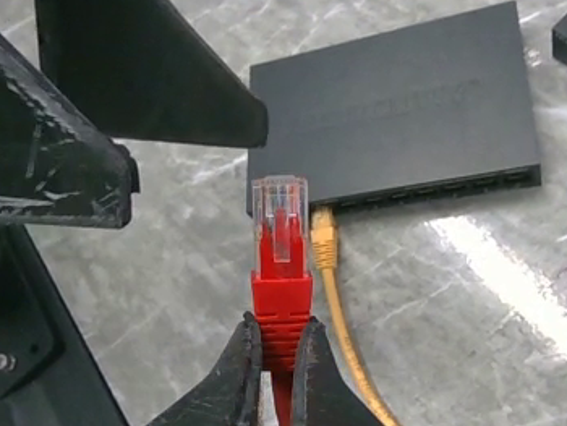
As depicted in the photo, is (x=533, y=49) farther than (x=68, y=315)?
No

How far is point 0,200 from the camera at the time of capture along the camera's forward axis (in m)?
0.116

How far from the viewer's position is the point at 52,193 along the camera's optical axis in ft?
0.374

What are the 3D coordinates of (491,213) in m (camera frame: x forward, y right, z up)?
(0.332, 0.110, 0.000)

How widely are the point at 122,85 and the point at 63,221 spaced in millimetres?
99

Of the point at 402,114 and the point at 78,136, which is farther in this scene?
the point at 402,114

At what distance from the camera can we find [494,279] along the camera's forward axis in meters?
0.319

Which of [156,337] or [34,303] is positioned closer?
[156,337]

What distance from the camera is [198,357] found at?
0.369 meters

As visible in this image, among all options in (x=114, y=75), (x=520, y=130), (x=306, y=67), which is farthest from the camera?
(x=306, y=67)

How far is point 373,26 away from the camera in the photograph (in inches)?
16.06

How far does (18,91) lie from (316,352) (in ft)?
0.231

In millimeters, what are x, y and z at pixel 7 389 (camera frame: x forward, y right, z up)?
(405, -177, -113)

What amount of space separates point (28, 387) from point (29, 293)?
2.44 inches

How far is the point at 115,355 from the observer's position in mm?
393

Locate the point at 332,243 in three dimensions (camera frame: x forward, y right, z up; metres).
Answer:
(0.347, 0.027, -0.017)

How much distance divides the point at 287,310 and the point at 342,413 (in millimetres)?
49

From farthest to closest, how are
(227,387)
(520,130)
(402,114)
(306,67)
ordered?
(306,67) → (402,114) → (520,130) → (227,387)

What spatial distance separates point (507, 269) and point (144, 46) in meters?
0.212

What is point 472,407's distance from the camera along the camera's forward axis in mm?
300

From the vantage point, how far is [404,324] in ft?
1.078

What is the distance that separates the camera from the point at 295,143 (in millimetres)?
367
